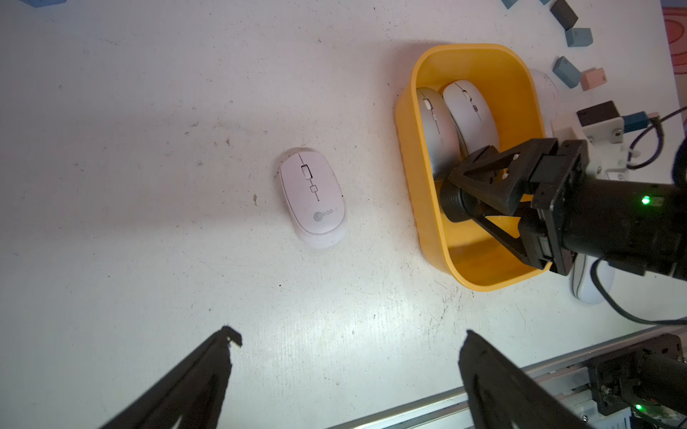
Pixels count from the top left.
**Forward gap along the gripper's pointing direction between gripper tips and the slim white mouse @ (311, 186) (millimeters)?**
Roughly 167 millimeters.

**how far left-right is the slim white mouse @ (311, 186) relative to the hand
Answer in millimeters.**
From here, 33 millimeters to the left.

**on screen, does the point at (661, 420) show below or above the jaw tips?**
The point at (661, 420) appears below the jaw tips in the shot.

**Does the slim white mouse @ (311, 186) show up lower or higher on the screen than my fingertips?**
The slim white mouse @ (311, 186) is higher in the camera image.

